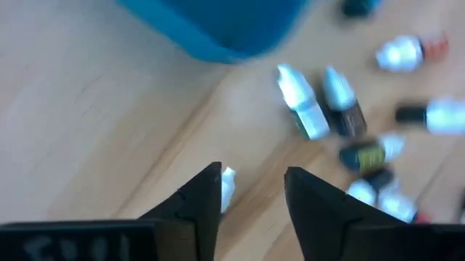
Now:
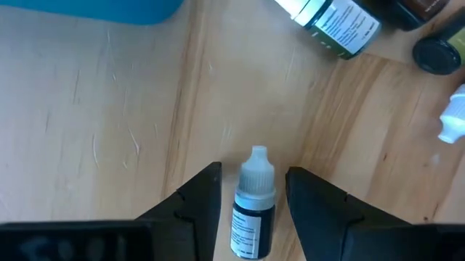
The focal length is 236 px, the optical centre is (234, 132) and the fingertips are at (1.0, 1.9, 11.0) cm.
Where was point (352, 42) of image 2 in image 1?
[312, 132]
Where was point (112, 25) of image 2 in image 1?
[174, 47]
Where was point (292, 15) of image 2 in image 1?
[285, 97]
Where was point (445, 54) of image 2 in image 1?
[354, 159]
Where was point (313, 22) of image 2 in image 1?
[296, 109]
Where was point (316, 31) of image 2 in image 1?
[295, 115]
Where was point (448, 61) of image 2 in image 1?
[354, 164]
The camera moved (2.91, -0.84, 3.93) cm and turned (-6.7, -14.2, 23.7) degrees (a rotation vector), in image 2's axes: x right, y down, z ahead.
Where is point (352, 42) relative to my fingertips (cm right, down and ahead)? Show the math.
In image 1: (312, 132)
Lens distortion: small
Corrected for the turn = (312, 132) rotated by (6.7, 14.2, -23.7) degrees = (370, 54)
Disparity in x = 370 - 352 = 18 px
Pixels from centre = 370 - 234 = 136 px
Depth = (focal length * move right - pixels from centre * move ahead) / disparity = (236 * 2.91 - 136 * 3.93) / 18 = (686.76 - 534.48) / 18 = 152.28 / 18 = 8.5 cm
Right of the camera = (x - centre x) * depth / focal length = (352 - 234) * 8.5 / 236 = 4.2 cm
Down from the camera = (y - centre y) * depth / focal length = (42 - 132) * 8.5 / 236 = -3.2 cm
From the fingertips = (right, down, depth) - fingertips = (4.2, -3.2, 8.5) - (1.0, 1.9, 11.0) = (3.2, -5.1, -2.5) cm
Is that point where the fingertips would close? no
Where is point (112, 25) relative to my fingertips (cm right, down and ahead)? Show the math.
In image 1: (174, 47)
Lens distortion: small
Corrected for the turn = (174, 47) rotated by (6.7, 14.2, -23.7) degrees = (197, 40)
Disparity in x = 197 - 112 = 85 px
Pixels from centre = 197 - 234 = -37 px
Depth = (focal length * move right - pixels from centre * move ahead) / disparity = (236 * 2.91 - (-37) * 3.93) / 85 = (686.76 - (-145.41)) / 85 = 832.17 / 85 = 9.8 cm
Right of the camera = (x - centre x) * depth / focal length = (112 - 234) * 9.8 / 236 = -5.1 cm
Down from the camera = (y - centre y) * depth / focal length = (25 - 132) * 9.8 / 236 = -4.4 cm
From the fingertips = (right, down, depth) - fingertips = (-5.1, -4.4, 9.8) - (1.0, 1.9, 11.0) = (-6.1, -6.3, -1.2) cm
Is that point where the fingertips would close? no
